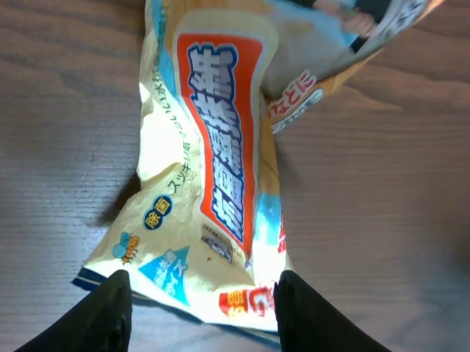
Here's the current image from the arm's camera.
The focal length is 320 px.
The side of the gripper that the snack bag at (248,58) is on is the right.
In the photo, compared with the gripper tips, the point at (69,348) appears lower.
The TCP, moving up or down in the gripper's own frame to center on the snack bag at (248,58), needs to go 6.2 cm up.
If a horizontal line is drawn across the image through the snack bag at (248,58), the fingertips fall below it.
